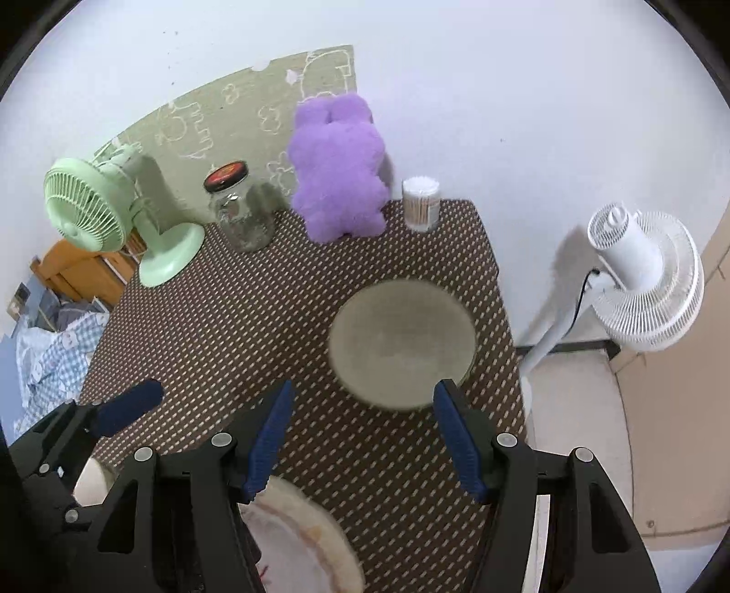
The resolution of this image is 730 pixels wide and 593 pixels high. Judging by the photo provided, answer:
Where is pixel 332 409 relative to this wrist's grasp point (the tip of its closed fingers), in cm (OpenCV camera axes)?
(-3.1, 6.3, 14.3)

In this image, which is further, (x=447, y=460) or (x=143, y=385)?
(x=447, y=460)

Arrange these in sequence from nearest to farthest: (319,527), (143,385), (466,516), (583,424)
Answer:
(143,385) → (319,527) → (466,516) → (583,424)

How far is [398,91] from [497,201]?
26.9cm

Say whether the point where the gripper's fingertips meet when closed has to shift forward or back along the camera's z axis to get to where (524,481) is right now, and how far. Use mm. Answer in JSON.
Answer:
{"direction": "back", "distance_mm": 74}

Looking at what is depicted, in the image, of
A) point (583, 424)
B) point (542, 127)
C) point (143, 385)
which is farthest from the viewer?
point (583, 424)

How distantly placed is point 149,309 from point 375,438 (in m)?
0.434

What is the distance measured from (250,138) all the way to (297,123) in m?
0.102

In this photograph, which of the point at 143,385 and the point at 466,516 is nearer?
the point at 143,385

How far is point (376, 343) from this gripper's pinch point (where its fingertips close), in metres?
0.135

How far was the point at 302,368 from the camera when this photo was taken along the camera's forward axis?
0.304 meters

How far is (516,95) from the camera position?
0.926 ft

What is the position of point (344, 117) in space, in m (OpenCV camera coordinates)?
(-0.026, -0.269, 0.322)

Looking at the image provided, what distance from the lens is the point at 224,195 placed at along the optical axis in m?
0.335

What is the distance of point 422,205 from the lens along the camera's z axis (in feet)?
1.198

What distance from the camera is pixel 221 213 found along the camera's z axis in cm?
34.6

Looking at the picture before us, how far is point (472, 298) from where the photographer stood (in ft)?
1.071

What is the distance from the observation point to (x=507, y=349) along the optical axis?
0.935 ft

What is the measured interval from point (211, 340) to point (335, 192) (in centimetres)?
25.8

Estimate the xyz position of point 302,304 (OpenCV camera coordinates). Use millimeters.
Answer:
(-77, -10, 354)

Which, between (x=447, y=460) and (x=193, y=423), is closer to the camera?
(x=447, y=460)

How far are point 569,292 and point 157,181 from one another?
1.055m

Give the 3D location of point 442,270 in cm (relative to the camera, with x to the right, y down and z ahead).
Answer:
(10.4, -5.4, 35.8)

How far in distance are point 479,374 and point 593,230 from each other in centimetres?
33.7

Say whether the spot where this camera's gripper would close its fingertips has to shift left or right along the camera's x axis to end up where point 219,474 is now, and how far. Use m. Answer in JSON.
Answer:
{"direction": "left", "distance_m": 0.039}

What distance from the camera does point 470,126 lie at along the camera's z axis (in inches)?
13.61

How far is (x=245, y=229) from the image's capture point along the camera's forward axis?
0.383 m
